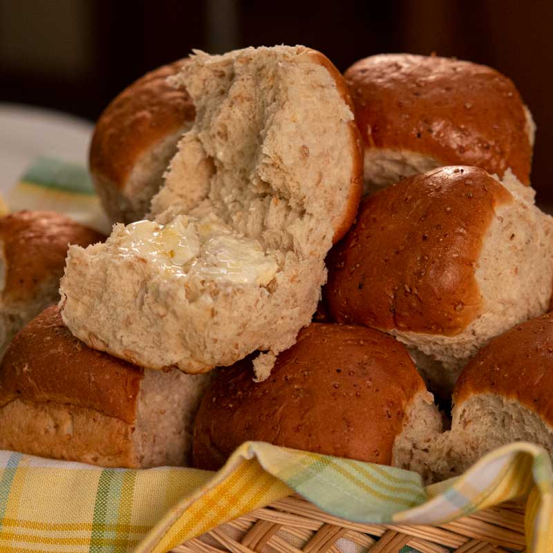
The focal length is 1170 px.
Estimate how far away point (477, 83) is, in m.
0.354
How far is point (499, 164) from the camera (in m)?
0.345
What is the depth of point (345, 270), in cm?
32.7
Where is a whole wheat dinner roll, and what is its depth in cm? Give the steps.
Position in the image: (229, 220)
Endpoints: (137, 361), (331, 66)
Span in the image = √((331 − 137)² + (361 − 66)²) = 353 px
Actual span ≈ 9.4 cm
Distance = focal length × actual span / span in the image = 1170 × 9.4 / 353 = 31.2 cm
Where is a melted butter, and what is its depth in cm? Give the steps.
Position in the image: (199, 251)
Endpoints: (124, 234), (278, 267)
Span in the image = √((278 − 124)² + (267 − 234)²) = 157 px
Actual span ≈ 4.1 cm
Distance = focal length × actual span / span in the image = 1170 × 4.1 / 157 = 30.6 cm
